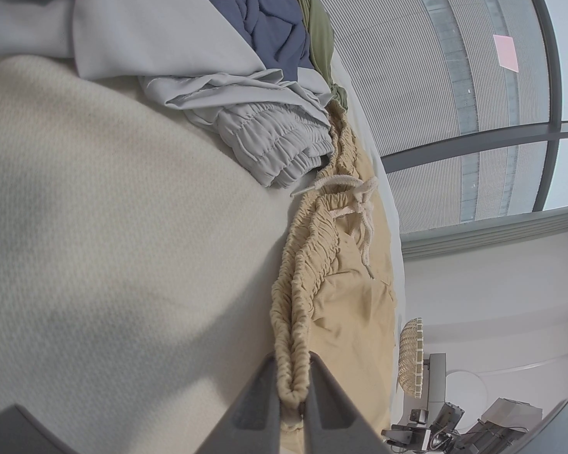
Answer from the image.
[request] How far is pixel <204, 358> to pixel <323, 129> in centimetres?
[reply] 17.4 cm or so.
[request] Camera distance of pixel <198, 73> in centimetres?
[reply] Pixel <198, 73> sits about 7.5 cm away.
[request] does pixel <409, 274> exceed 400 cm in distance from the camera
[reply] no
[request] From this vantage point, how far off is pixel <422, 116> in centimetres?
[reply] I'd say 119.0 cm.
[request] How far away does pixel <196, 311> sit from the point where this was shot in centimetres?
[reply] About 6.8 cm from the camera.
[request] Can you see whether pixel <231, 85> or pixel <323, 129> is farther from the camera?
[reply] Pixel <323, 129> is deeper.
[request] Estimate how far from the lens pixel <204, 358> is. In centimetres, please.
[reply] That's 6.5 cm.
[request] Measure pixel <231, 85> to pixel <422, 116>, straight line. In centimetres, please.
[reply] They're about 168.5 cm apart.
